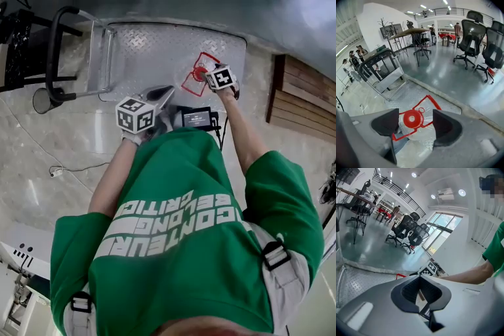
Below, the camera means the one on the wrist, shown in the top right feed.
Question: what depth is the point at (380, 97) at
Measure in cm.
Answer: 100.0 centimeters.

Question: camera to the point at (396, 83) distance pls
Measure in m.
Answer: 1.251 meters.

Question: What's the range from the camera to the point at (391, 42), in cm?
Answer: 208.3 centimeters.

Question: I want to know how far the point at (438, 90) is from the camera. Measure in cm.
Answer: 66.6 centimeters.

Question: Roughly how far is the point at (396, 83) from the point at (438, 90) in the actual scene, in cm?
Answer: 106.1 centimeters.

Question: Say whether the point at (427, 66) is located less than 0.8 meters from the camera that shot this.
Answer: Nope.

